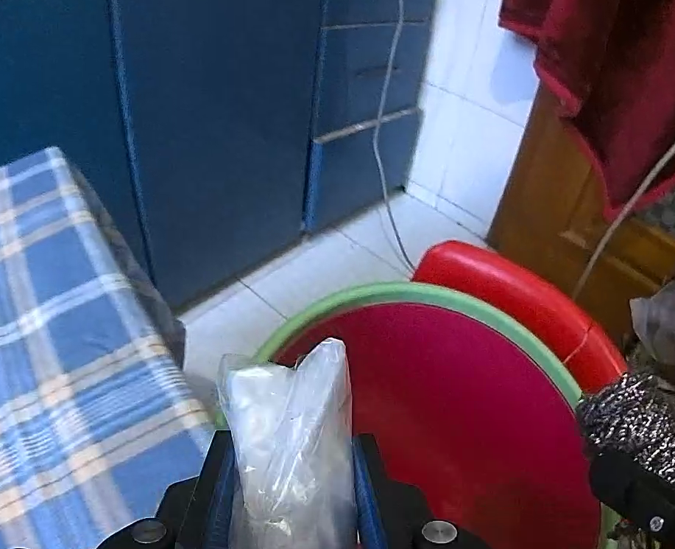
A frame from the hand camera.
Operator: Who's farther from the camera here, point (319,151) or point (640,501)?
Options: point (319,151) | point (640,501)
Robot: point (319,151)
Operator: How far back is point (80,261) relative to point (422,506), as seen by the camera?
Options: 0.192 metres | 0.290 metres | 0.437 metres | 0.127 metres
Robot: 0.127 metres
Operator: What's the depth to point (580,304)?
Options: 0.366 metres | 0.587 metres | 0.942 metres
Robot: 0.942 metres
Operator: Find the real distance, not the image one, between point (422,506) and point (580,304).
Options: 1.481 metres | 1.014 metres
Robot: 1.014 metres
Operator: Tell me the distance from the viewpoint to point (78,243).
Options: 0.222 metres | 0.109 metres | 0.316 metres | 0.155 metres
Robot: 0.222 metres
